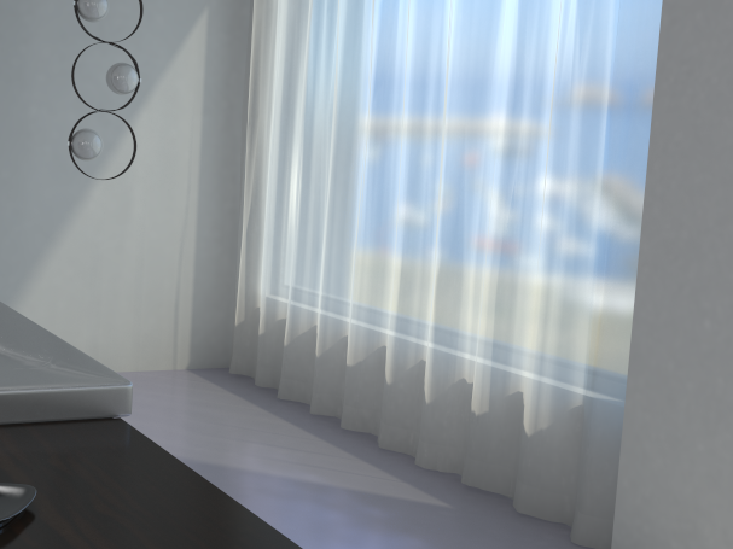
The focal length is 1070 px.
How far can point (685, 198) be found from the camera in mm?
3384

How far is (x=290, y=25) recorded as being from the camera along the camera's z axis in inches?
225

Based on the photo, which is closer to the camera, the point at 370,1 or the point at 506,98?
the point at 506,98

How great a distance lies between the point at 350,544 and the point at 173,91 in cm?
335

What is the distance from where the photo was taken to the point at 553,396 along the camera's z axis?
157 inches

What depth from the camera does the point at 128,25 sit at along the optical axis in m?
5.94

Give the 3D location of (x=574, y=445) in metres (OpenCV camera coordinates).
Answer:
(0.76, 0.63, 3.97)

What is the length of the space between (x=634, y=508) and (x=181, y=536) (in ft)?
8.68

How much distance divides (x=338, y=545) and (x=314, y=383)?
1.84m

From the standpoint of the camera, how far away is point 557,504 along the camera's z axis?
402 centimetres

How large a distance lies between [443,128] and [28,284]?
2.61 metres

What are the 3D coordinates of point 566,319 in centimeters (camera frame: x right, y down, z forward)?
(73, 16, 395)

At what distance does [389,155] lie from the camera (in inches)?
196

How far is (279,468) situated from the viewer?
4471mm

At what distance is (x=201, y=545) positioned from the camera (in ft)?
3.82

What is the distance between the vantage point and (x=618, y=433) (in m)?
3.72

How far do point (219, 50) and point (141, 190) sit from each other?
3.11 ft

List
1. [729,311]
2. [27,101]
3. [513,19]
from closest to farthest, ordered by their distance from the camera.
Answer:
[729,311] → [513,19] → [27,101]

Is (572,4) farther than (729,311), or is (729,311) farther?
(572,4)

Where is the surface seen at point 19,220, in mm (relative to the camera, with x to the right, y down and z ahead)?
(-1894, -297, 5751)

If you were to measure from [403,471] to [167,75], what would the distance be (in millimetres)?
2819

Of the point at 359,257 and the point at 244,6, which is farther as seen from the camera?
the point at 244,6

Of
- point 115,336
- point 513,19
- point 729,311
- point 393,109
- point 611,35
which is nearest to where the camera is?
point 729,311
